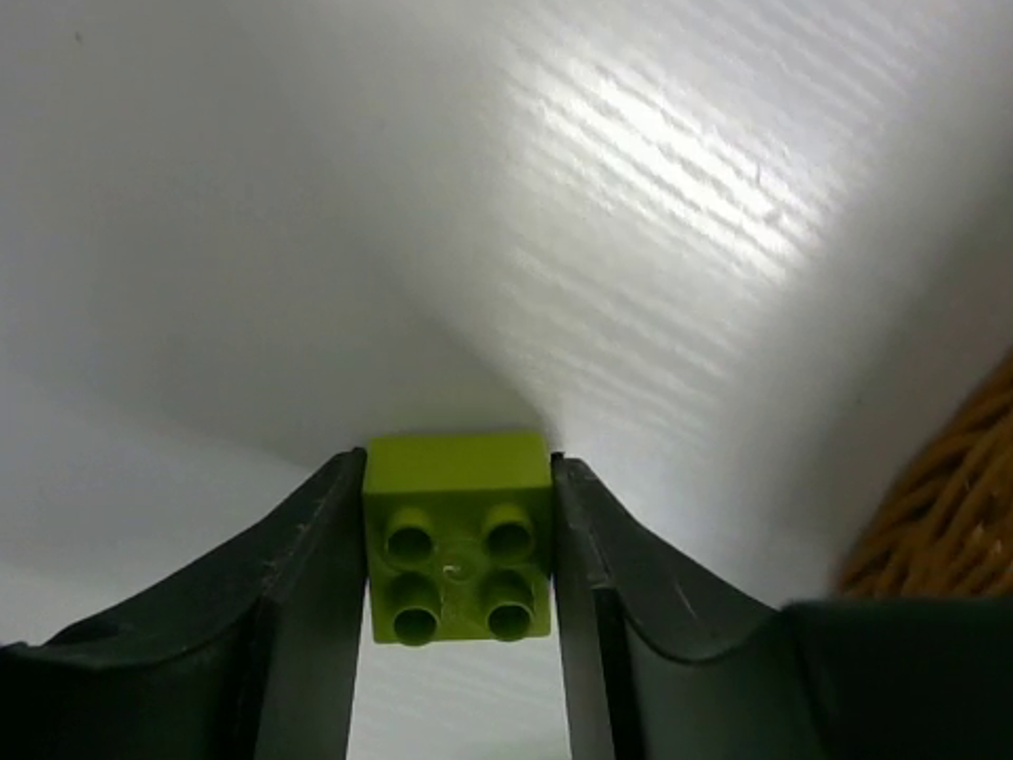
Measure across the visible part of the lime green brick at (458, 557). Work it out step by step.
Physical span ≈ 3.6 cm
Edge pixels: (455, 435), (461, 637)
Apparent span = √((461 − 455)² + (637 − 435)²) = 202 px
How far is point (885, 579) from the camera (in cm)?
16.2
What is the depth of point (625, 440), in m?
0.158
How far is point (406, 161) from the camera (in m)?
0.131
